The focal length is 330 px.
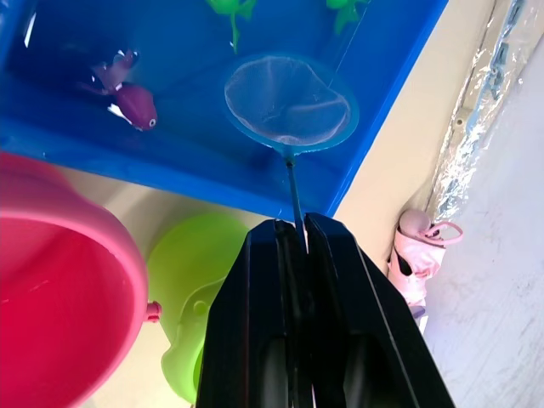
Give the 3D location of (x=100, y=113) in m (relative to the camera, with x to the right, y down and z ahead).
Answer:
(-0.087, -0.044, 0.167)

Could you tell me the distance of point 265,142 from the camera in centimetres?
16.3

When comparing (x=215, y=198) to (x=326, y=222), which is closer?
(x=326, y=222)

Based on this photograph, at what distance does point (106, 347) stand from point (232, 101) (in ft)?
0.435

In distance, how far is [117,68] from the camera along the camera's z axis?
6.62 inches

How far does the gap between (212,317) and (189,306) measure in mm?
136

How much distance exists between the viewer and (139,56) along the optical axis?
0.173 metres

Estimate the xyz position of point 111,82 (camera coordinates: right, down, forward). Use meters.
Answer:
(-0.082, -0.060, 0.169)

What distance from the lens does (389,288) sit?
0.211 ft

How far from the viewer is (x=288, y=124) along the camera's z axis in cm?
17.5

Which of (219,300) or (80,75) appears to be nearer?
(219,300)

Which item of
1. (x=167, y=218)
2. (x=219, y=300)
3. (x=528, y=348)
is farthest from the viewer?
(x=528, y=348)

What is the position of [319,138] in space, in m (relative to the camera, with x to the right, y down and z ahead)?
(0.023, -0.031, 0.170)

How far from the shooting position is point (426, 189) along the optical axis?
1.621 feet

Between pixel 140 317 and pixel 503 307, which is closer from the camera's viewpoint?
pixel 140 317

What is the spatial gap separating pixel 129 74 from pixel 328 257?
15.6cm

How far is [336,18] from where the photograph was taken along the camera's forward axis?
242mm

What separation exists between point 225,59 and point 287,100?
51 millimetres

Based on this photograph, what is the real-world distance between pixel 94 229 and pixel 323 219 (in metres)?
0.081

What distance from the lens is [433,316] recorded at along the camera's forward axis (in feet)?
2.012

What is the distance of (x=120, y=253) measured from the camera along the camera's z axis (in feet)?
0.406

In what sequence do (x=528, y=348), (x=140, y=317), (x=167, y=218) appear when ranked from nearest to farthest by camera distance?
(x=140, y=317) < (x=167, y=218) < (x=528, y=348)

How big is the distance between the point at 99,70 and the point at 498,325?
65.7 cm
